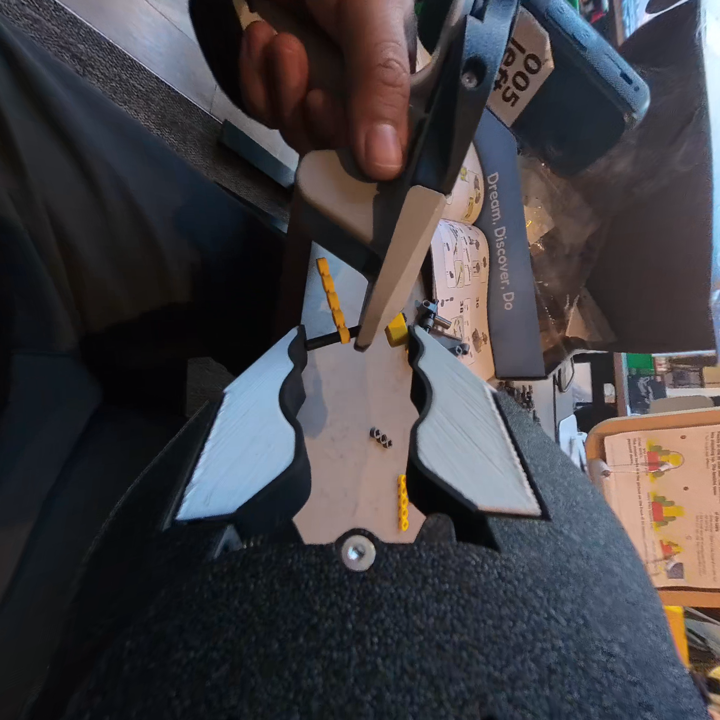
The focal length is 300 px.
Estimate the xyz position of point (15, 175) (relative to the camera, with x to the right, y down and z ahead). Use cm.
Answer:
(-18.8, -10.1, 16.5)

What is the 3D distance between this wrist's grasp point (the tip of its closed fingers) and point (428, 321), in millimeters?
114

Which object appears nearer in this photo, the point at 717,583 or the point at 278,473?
the point at 278,473

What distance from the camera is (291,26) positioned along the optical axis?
12.1 centimetres

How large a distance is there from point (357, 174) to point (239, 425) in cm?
10.5

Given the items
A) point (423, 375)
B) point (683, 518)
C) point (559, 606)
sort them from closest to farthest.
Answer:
point (559, 606) < point (423, 375) < point (683, 518)

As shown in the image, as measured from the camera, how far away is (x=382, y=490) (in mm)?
216

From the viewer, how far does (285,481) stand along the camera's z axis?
0.223 feet

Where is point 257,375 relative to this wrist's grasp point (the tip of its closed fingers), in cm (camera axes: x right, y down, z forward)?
(-3.4, 1.9, -5.2)

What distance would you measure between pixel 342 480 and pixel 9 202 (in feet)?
0.79

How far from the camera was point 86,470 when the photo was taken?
0.620 ft

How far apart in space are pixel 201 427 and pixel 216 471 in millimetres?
17

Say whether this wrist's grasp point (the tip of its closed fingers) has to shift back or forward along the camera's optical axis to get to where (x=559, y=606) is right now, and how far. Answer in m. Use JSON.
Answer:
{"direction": "back", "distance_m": 0.107}

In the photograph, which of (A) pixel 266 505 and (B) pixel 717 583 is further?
(B) pixel 717 583

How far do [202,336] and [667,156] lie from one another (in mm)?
483

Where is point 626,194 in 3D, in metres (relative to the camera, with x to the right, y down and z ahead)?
(0.293, -0.182, 0.332)

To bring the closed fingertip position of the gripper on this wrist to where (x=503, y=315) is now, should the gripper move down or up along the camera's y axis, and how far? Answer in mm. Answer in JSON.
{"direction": "up", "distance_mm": 38}

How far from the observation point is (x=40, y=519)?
164 mm

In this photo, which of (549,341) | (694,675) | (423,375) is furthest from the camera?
(694,675)

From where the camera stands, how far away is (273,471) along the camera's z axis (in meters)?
0.07

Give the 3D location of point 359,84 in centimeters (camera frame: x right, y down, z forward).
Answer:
(0.0, -9.8, 10.8)

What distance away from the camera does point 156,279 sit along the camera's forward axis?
0.754 ft

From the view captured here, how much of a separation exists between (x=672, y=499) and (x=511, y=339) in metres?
0.41

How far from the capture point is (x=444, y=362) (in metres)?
0.11

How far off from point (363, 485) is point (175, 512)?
0.514 feet

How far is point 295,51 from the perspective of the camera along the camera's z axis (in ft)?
0.39

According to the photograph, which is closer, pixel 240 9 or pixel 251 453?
pixel 251 453
